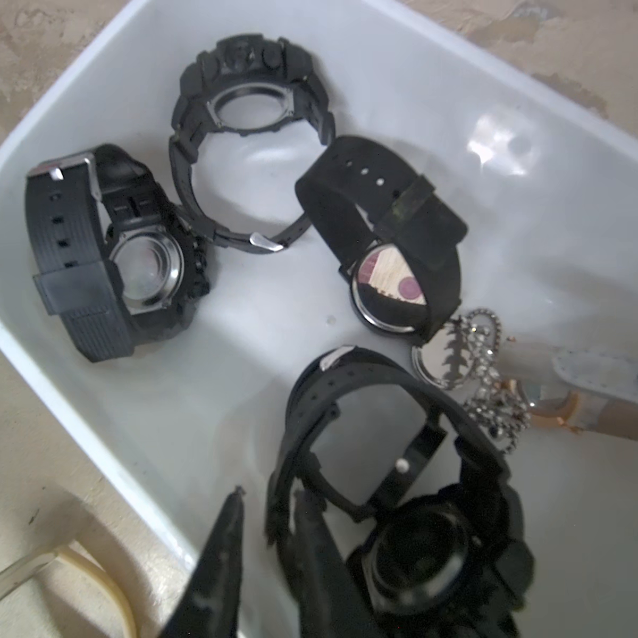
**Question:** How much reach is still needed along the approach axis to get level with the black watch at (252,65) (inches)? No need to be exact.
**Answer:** 4

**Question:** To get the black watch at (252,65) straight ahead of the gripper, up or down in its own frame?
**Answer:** up

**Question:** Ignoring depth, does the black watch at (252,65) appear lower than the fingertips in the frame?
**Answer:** no

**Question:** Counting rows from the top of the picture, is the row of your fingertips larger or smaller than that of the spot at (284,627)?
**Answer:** smaller

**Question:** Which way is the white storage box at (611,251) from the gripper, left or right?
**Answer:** right

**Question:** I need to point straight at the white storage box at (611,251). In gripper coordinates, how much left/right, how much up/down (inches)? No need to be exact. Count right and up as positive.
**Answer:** 5, 2

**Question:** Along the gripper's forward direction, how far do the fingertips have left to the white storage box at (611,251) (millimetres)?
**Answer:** 61

